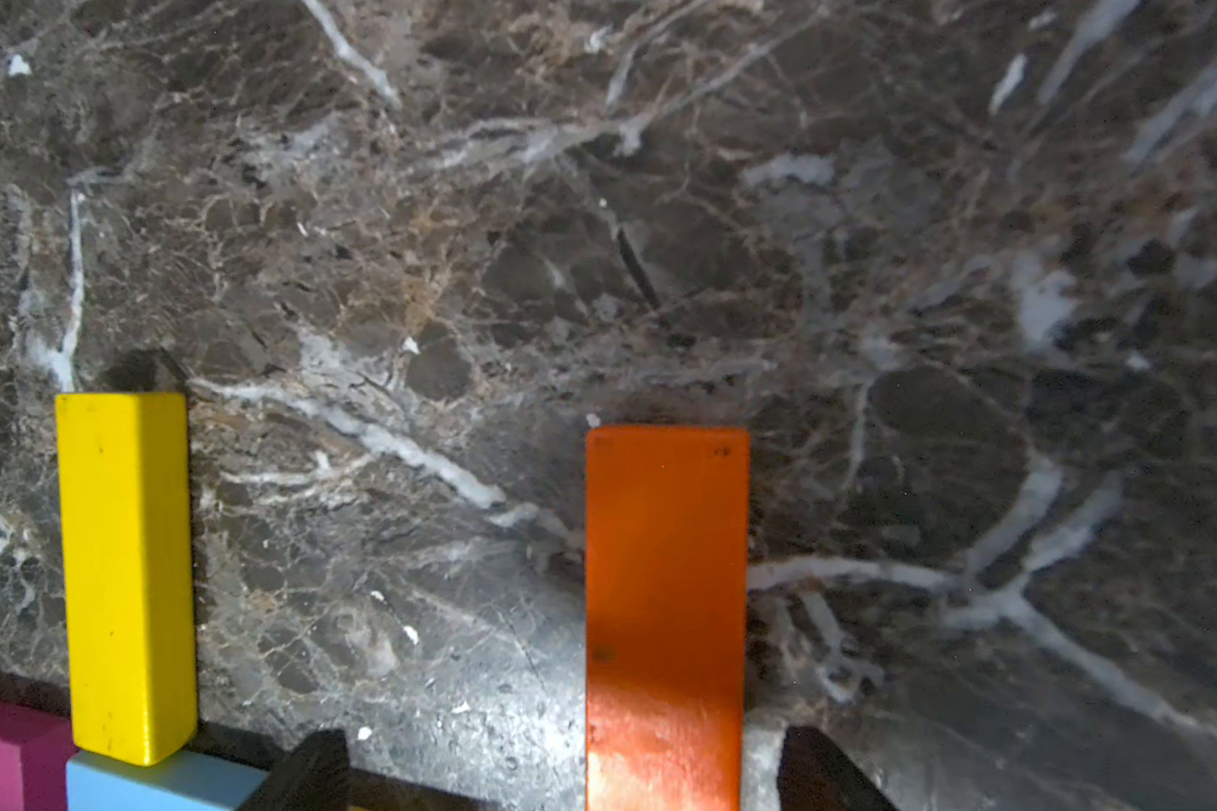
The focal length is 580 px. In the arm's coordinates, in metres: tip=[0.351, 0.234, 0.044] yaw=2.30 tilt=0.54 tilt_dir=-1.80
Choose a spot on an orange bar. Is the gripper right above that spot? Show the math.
Orange bar: at (663, 475)
Where the gripper would land: (588, 705)
Error right in the picture ≈ 0.014 m
Error up in the picture ≈ 0.043 m
Picture right, in the arm's axes = (cos(yaw), sin(yaw)) = (cos(2.30), sin(2.30)) = (-0.666, 0.746)
Picture up, in the arm's axes = (-sin(yaw), cos(yaw)) = (-0.746, -0.666)
Move = error right × picture right + error up × picture up = 0.014 × (-0.666, 0.746) + 0.043 × (-0.746, -0.666) = (-0.041, -0.018) m
New position = tip + move = (0.351, 0.234) + (-0.041, -0.018) = (0.310, 0.216) m
Distance to move = √((-0.041)² + (-0.018)²) = 0.045 m
Lined up (within 0.02 m)? 0.045 ≥ 0.02, so no
